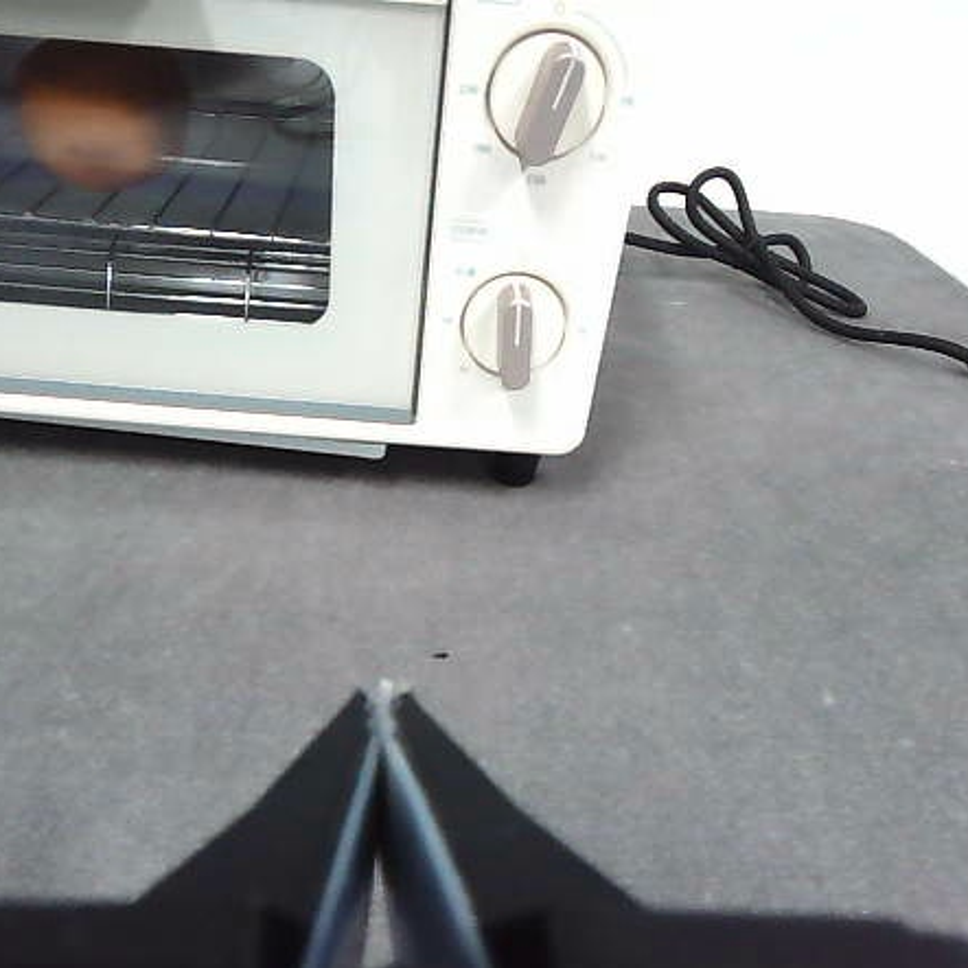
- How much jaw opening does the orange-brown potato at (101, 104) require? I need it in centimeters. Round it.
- 5 centimeters
